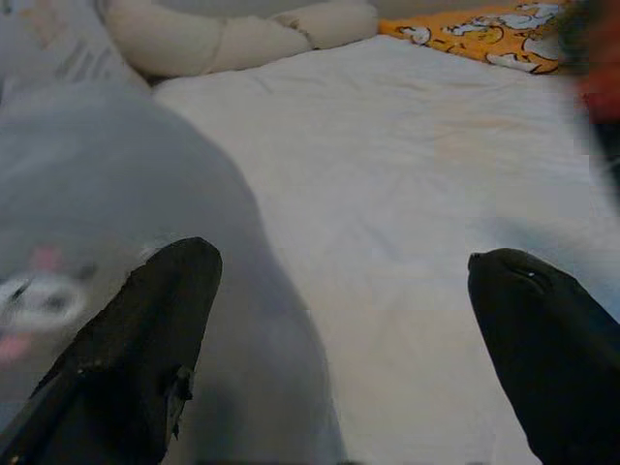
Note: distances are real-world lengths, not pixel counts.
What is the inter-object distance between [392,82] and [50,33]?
2.069 feet

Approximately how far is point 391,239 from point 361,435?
8.70 inches

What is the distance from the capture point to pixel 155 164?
252 mm

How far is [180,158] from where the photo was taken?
0.925ft

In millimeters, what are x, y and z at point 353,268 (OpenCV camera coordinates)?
(42, 35, 422)

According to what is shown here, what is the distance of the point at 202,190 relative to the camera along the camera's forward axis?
10.59 inches

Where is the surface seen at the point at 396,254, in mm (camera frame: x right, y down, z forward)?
(90, 21, 434)

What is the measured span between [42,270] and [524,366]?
0.525 ft

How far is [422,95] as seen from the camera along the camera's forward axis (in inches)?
31.65

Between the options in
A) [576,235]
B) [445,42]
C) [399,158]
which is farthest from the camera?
[445,42]

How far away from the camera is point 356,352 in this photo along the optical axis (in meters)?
0.343

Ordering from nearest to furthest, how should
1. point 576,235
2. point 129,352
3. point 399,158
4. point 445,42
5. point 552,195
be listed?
1. point 129,352
2. point 576,235
3. point 552,195
4. point 399,158
5. point 445,42

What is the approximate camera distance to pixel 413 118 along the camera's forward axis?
0.715 metres

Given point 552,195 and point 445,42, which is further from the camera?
point 445,42

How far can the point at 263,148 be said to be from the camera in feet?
2.240

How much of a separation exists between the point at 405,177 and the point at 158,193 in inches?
15.63

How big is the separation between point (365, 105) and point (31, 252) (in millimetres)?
725

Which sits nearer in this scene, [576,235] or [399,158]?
[576,235]

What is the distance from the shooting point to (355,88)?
0.874 m

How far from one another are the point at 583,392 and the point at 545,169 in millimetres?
555

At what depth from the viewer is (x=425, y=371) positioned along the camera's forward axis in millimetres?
324

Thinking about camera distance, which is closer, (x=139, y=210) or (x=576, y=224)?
(x=139, y=210)

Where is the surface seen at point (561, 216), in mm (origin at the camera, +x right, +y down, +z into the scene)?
(283, -22, 454)
